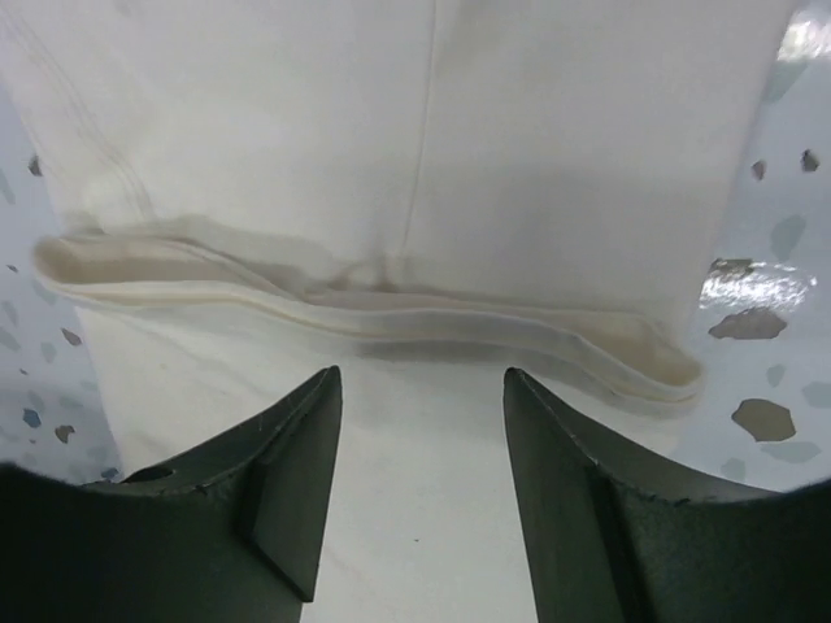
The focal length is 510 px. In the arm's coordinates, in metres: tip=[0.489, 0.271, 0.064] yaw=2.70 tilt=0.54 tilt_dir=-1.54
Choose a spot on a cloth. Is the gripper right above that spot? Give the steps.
Cloth: at (359, 184)
Going straight down, the gripper lands at: (447, 334)
Gap right in the picture ≈ -0.032 m
Gap up in the picture ≈ 0.050 m
Picture right, in the arm's axes = (cos(yaw), sin(yaw)) = (cos(2.70), sin(2.70)) = (-0.904, 0.427)
Picture up, in the arm's axes = (-sin(yaw), cos(yaw)) = (-0.427, -0.904)
Move = gap right × picture right + gap up × picture up = -0.032 × (-0.904, 0.427) + 0.050 × (-0.427, -0.904) = (0.008, -0.059) m
New position = tip + move = (0.489, 0.271) + (0.008, -0.059) = (0.497, 0.212) m
Distance to move = √(0.008² + (-0.059)²) = 0.060 m
Lined up (within 0.02 m)? 0.060 ≥ 0.02, so no
